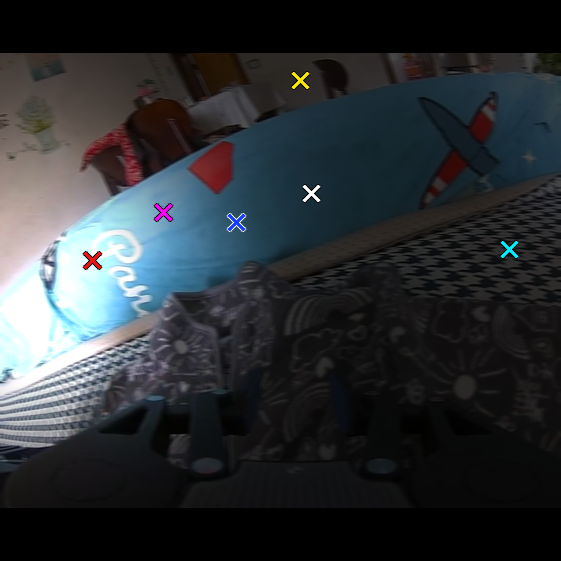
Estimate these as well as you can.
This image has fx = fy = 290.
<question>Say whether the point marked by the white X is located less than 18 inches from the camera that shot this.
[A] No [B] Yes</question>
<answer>[B] Yes</answer>
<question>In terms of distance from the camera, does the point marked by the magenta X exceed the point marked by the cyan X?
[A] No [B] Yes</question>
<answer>[B] Yes</answer>
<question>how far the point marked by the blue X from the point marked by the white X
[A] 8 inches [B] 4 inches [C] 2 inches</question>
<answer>[B] 4 inches</answer>
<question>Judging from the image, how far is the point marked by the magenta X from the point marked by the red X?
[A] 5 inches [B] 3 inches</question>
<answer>[A] 5 inches</answer>
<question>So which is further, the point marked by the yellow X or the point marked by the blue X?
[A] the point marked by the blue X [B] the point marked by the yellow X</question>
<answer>[B] the point marked by the yellow X</answer>
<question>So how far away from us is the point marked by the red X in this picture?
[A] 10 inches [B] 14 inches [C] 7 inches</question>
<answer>[B] 14 inches</answer>
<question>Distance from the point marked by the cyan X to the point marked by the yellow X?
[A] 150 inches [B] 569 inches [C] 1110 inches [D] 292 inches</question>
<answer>[A] 150 inches</answer>
